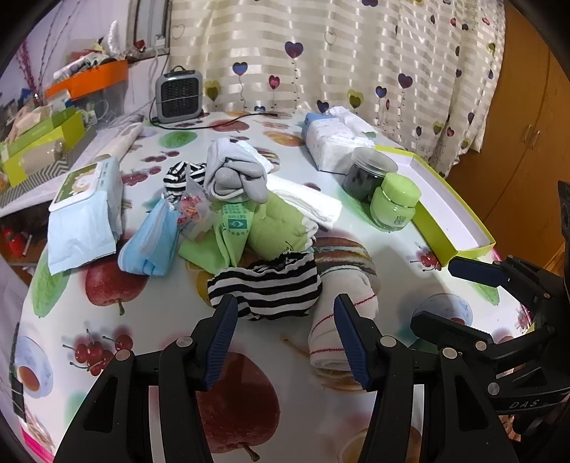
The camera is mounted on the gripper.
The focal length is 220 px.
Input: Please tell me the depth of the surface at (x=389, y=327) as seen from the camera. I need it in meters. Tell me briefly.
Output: The depth of the surface at (x=389, y=327) is 0.175m.
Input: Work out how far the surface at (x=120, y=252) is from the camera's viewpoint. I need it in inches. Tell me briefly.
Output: Along the camera's viewing axis, the surface at (x=120, y=252) is 6.5in out.
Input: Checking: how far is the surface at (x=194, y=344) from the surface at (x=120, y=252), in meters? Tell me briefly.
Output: A straight line from the surface at (x=194, y=344) to the surface at (x=120, y=252) would be 0.152m long.
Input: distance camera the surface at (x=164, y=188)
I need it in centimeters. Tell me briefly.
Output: Measured from the camera, the surface at (x=164, y=188) is 26.0cm away.
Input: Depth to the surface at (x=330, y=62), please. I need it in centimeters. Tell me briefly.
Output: The surface at (x=330, y=62) is at a depth of 53.2cm.
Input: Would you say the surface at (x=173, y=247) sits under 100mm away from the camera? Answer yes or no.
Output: No.
